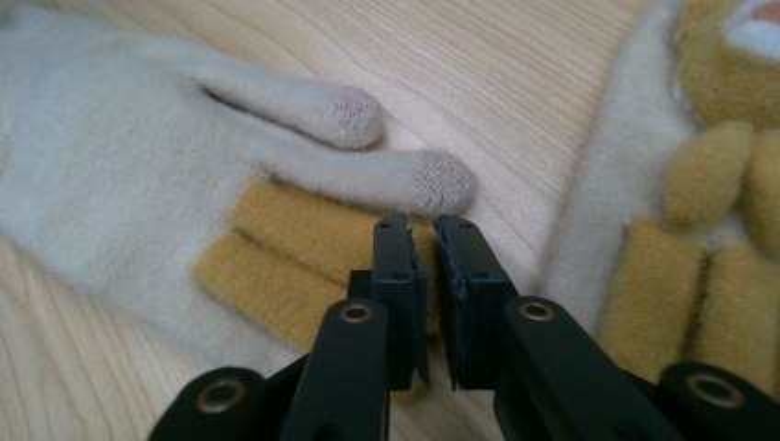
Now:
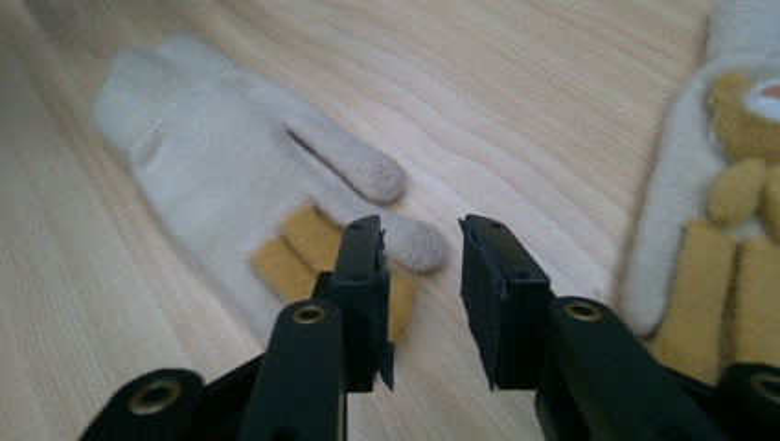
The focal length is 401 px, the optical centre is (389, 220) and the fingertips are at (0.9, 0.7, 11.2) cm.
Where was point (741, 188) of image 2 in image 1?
[712, 168]
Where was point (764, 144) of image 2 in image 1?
[752, 97]
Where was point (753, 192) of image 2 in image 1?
[731, 174]
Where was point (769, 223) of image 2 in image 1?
[755, 222]
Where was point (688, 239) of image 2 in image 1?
[631, 250]
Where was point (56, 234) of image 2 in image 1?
out of view
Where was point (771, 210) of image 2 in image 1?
[759, 202]
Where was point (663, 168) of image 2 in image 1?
[601, 138]
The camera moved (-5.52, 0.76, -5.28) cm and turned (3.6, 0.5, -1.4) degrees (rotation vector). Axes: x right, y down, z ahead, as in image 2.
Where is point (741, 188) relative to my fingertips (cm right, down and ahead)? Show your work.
In image 1: (712, 168)
Lens distortion: small
With the camera's turn undone = (712, 168) rotated by (-3.6, -0.5, 1.4) degrees = (705, 201)
Parallax in x = 705 - 741 = -36 px
Pixels from centre = 705 - 389 = 316 px
Depth = (focal length × move right - pixels from centre × move ahead) / parallax = (401 × (-5.52) - 316 × (-5.28)) / (-36) = (-2213.52 - (-1668.48)) / (-36) = -545.04 / (-36) = 15.1 cm
Right of the camera = (x - centre x) × depth / focal length = (741 - 389) × 15.1 / 401 = 13.3 cm
Down from the camera = (y - centre y) × depth / focal length = (188 - 220) × 15.1 / 401 = -1.2 cm
From the fingertips = (right, down, depth) - fingertips = (13.3, -1.2, 15.1) - (0.9, 0.7, 11.2) = (12.4, -1.9, 3.9) cm
Is that point where the fingertips would close? no
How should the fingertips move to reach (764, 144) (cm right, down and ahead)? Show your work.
In image 1: (752, 97)
Lens distortion: small
With the camera's turn undone = (752, 97) rotated by (-3.6, -0.5, 1.4) degrees = (742, 133)
Parallax in x = 742 - 764 = -22 px
Pixels from centre = 742 - 389 = 353 px
Depth = (focal length × move right - pixels from centre × move ahead) / parallax = (401 × (-5.52) - 353 × (-5.28)) / (-22) = (-2213.52 - (-1863.84)) / (-22) = -349.68 / (-22) = 15.9 cm
Right of the camera = (x - centre x) × depth / focal length = (764 - 389) × 15.9 / 401 = 14.9 cm
Down from the camera = (y - centre y) × depth / focal length = (144 - 220) × 15.9 / 401 = -3.0 cm
From the fingertips = (right, down, depth) - fingertips = (14.9, -3.0, 15.9) - (0.9, 0.7, 11.2) = (14.0, -3.7, 4.7) cm
Is that point where the fingertips would close? no
